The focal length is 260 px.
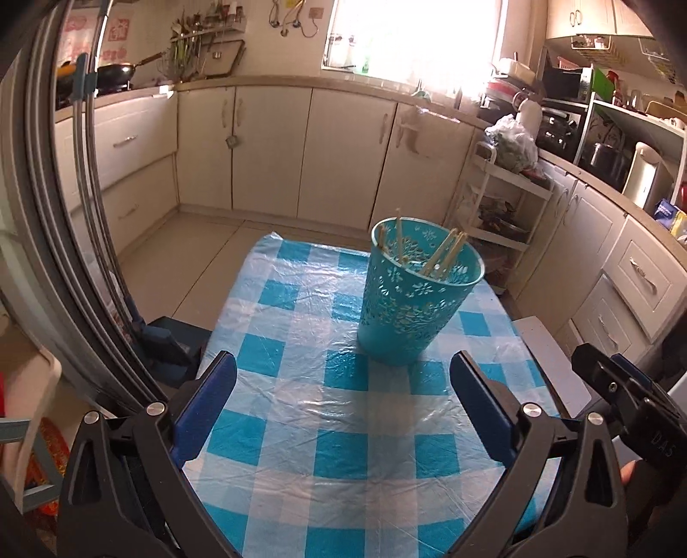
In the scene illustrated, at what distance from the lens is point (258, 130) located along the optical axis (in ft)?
3.460

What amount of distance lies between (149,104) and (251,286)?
110.4cm

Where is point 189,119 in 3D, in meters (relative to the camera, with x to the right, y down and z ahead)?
(-0.775, -0.811, 0.994)

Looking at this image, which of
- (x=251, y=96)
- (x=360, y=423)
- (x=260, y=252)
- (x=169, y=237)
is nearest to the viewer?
(x=360, y=423)

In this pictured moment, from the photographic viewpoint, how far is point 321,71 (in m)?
1.258

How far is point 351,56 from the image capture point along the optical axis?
1214 mm

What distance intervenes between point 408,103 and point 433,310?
3.442 feet

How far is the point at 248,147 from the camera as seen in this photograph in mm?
1108

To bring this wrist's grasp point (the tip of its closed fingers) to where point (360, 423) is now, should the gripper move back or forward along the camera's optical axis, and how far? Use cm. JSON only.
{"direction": "forward", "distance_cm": 13.8}

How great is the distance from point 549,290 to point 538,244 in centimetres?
23.1

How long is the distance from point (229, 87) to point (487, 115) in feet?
4.769

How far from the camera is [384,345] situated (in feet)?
1.041

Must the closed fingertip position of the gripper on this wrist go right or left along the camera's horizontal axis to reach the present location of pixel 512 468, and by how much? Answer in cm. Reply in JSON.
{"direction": "right", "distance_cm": 4.3}

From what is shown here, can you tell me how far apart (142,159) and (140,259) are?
483 mm

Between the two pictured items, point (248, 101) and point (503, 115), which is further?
point (503, 115)

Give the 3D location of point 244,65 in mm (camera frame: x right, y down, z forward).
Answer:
(-626, -1376, 1197)

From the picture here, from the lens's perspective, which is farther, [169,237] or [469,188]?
[169,237]

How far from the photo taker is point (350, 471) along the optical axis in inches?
8.63

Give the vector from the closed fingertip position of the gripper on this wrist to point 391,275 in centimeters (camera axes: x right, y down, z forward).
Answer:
(4.9, -3.8, 12.4)

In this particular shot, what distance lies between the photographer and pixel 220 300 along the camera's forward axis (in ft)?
3.075

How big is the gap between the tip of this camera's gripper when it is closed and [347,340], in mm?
237

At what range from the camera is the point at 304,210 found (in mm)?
1309

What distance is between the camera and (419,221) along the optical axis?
0.329 metres

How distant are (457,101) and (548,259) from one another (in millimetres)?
1061

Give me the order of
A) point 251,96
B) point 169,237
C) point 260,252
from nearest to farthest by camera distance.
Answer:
point 260,252 → point 251,96 → point 169,237

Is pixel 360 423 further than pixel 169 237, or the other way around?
pixel 169 237

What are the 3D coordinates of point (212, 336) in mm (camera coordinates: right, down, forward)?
(-174, 78, 320)
